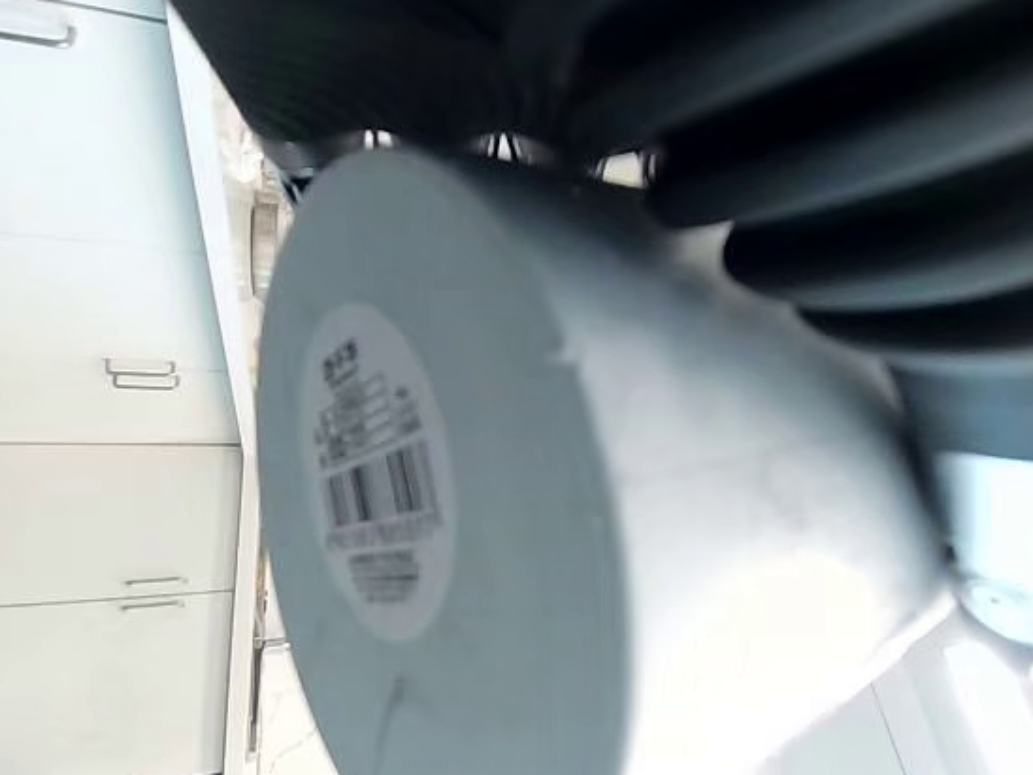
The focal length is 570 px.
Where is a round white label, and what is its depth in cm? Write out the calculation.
Location: (376, 445)
Opposite edges: (349, 305), (408, 637)
Apparent size = sqrt((408 - 349)**2 + (637 - 305)**2) = 337 px
Actual size ~ 4.5 cm
Depth = focal length * actual size / apparent size = 570 * 4.5 / 337 = 7.6 cm
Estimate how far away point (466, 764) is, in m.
0.067
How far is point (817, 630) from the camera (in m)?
0.064
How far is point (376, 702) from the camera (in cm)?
7.9
